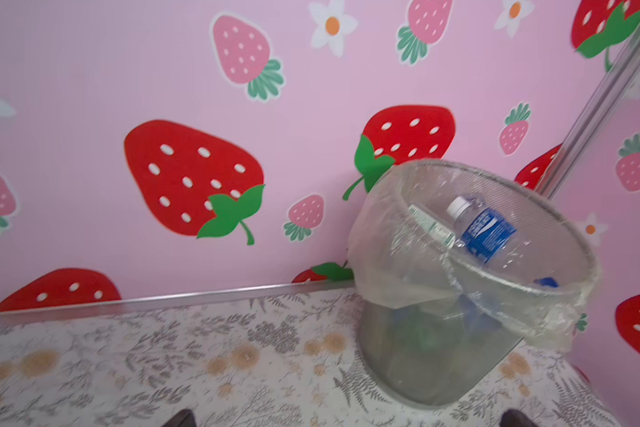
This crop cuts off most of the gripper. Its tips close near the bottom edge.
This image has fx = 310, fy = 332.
Check the distance from my fingertips to the blue label at (485,234).

About 15.0 in straight-line.

